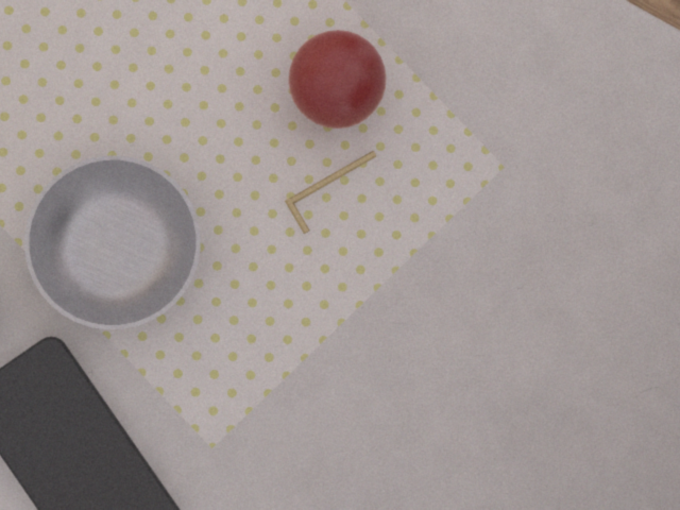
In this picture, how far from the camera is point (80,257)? About 0.890 metres.
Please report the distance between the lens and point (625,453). 0.918 metres, roughly.
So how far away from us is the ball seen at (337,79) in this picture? 0.854 metres from the camera.
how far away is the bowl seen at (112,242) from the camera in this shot Somewhere near 0.893 metres.
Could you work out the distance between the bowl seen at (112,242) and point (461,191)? About 0.247 metres.
